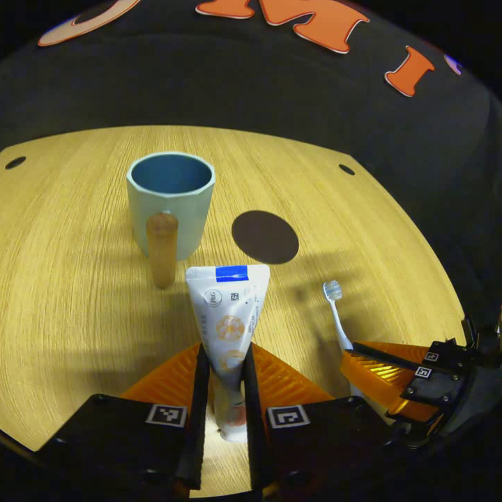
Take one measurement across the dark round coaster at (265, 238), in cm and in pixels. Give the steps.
Actual size: about 10.3 cm
Edge pixels: (233, 221), (296, 252)
Size in pixels = sqrt((296 - 233)^2 + (252 - 221)^2) = 70 px
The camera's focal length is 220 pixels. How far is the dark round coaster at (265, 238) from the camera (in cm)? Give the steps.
Depth = focal length * actual size / size in pixels = 220 * 10.3 / 70 = 32.4 cm
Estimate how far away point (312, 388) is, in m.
0.087
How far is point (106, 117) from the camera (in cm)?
40.2
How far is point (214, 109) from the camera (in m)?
0.452
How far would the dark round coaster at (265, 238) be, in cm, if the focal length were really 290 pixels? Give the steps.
Depth = focal length * actual size / size in pixels = 290 * 10.3 / 70 = 42.7 cm
